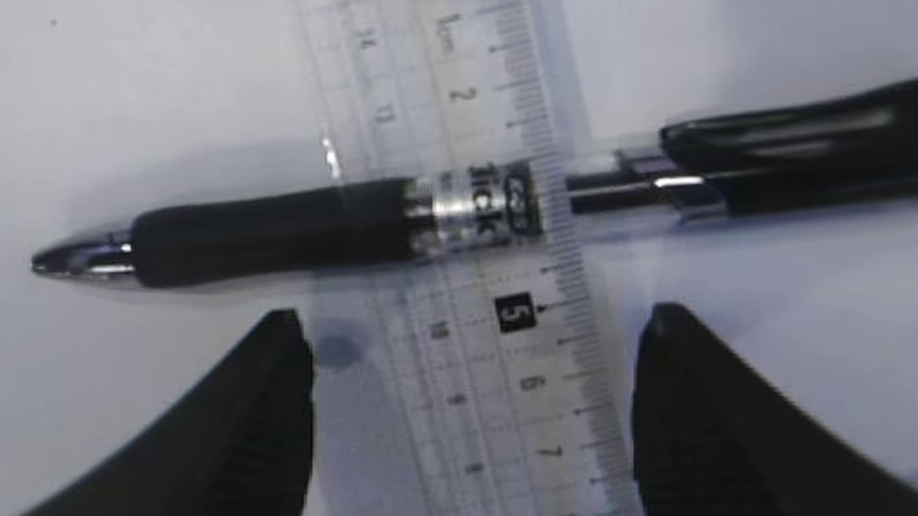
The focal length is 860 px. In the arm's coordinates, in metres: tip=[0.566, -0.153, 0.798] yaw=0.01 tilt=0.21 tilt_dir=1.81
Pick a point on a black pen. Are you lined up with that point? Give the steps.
Black pen: pixel (489, 204)
Where the gripper would land: (465, 331)
Error right in the picture ≈ 0.004 m
Error up in the picture ≈ 0.019 m
Picture right, in the arm's axes = (cos(yaw), sin(yaw)) = (cos(0.01), sin(0.01)) = (1.000, 0.010)
Picture up, in the arm's axes = (-sin(yaw), cos(yaw)) = (-0.010, 1.000)
Move = error right × picture right + error up × picture up = 0.004 × (1.000, 0.010) + 0.019 × (-0.010, 1.000) = (0.004, 0.019) m
New position = tip + move = (0.566, -0.153) + (0.004, 0.019) = (0.570, -0.134) m
Distance to move = √(0.004² + 0.019²) = 0.019 m
Lined up (within 0.02 m)? 0.019 < 0.02, so yes
